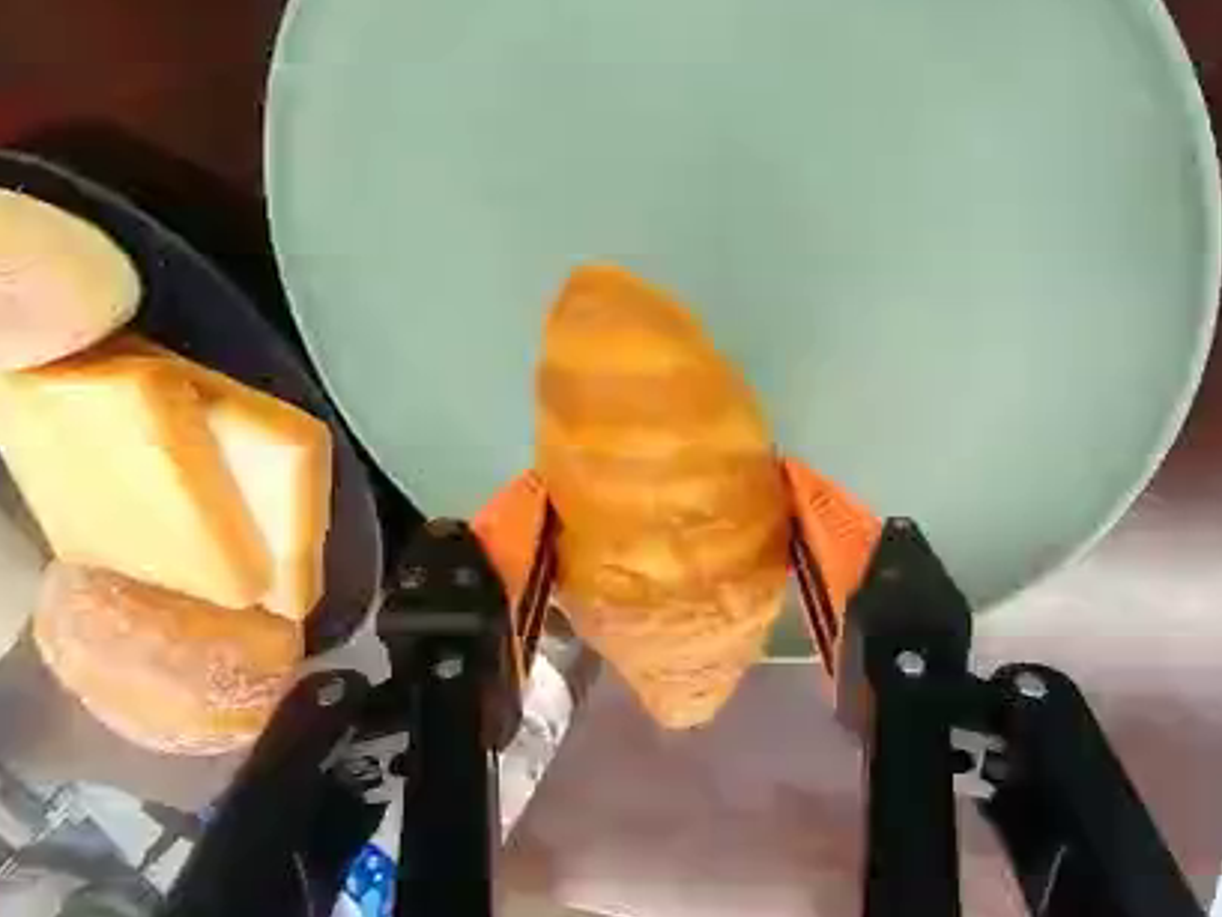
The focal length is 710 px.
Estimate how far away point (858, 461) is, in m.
0.21
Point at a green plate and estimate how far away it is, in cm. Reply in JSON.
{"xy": [712, 7], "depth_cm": 16.1}
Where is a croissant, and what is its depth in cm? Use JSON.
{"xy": [658, 470], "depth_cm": 15.9}
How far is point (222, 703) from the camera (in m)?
0.30
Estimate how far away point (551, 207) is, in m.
0.20
